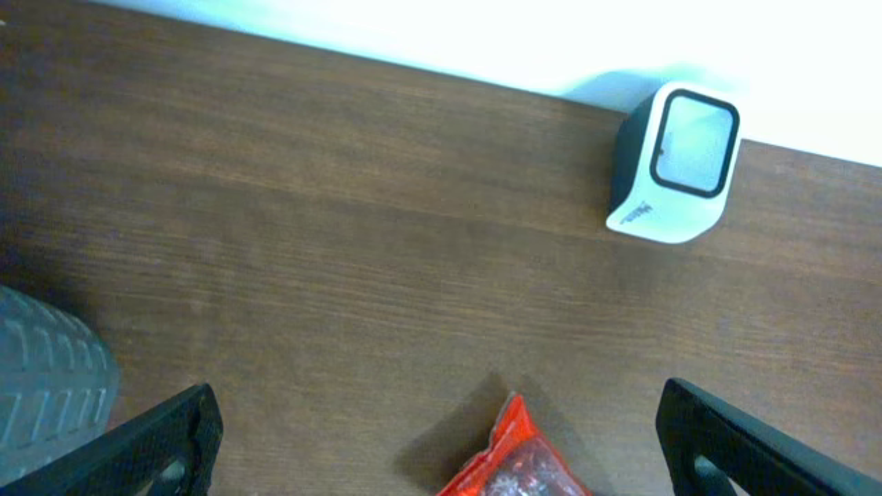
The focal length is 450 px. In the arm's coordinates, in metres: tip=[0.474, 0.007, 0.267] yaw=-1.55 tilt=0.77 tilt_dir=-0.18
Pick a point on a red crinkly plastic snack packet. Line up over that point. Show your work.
Red crinkly plastic snack packet: pixel (518, 469)
Where the gripper would land: (375, 392)
Gap right in the image ≈ 0.106 m
Gap up in the image ≈ -0.053 m
Image right, in the arm's axes = (cos(yaw), sin(yaw)) = (cos(-1.55), sin(-1.55)) = (0.021, -1.000)
Image up, in the arm's axes = (-sin(yaw), cos(yaw)) = (1.000, 0.021)
Move = gap right × image right + gap up × image up = 0.106 × (0.021, -1.000) + (-0.053) × (1.000, 0.021) = (-0.051, -0.107) m
Goal = tip + move = (0.474, 0.007) + (-0.051, -0.107) = (0.423, -0.100) m
Length of the move = √((-0.051)² + (-0.107)²) = 0.119 m
Already lined up (within 0.02 m)? 0.119 ≥ 0.02, so no
